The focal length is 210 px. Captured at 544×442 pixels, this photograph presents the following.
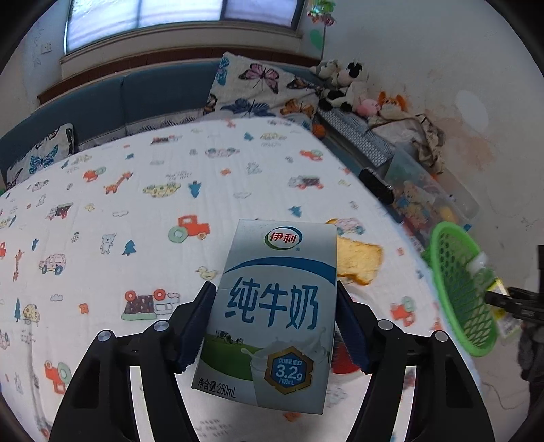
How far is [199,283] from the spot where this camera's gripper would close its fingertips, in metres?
0.079

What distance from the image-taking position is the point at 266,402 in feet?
0.233

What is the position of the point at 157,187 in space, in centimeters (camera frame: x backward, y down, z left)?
(-23.8, -5.7, 14.7)

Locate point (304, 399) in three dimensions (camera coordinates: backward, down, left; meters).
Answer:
(-0.070, 0.075, -0.015)

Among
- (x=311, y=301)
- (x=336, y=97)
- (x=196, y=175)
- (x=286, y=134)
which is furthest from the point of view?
(x=336, y=97)

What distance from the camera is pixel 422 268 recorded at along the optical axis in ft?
0.759

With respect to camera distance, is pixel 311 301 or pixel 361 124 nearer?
pixel 311 301

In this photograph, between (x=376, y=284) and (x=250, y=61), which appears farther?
(x=250, y=61)

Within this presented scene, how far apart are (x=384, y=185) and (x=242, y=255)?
831 millimetres

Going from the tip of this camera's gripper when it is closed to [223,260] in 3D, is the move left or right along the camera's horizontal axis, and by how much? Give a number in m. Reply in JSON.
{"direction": "left", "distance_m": 0.045}

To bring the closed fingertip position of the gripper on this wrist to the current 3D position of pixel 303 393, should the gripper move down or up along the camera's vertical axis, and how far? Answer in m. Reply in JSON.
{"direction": "down", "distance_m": 0.038}

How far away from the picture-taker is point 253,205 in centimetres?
24.7

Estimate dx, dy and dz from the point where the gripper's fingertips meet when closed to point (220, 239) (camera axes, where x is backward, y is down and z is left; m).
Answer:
(-0.079, -0.027, 0.052)

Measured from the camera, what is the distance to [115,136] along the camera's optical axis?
77.0cm

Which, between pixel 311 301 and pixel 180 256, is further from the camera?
pixel 180 256

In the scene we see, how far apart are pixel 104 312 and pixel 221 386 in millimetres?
143

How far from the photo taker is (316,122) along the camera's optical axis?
108.7 centimetres

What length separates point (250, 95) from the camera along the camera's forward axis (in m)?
0.847

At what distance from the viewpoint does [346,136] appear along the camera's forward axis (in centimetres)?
96.9

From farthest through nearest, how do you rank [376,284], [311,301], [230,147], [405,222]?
[405,222] > [230,147] > [376,284] > [311,301]

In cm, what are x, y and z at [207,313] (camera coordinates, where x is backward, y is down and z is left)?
(-9.7, 4.2, 3.2)

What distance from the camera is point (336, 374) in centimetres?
14.4

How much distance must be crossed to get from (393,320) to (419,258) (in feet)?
0.399

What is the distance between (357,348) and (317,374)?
23mm

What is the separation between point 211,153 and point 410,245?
33.3 centimetres

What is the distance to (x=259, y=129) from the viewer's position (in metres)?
0.378

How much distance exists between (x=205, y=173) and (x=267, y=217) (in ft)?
0.360
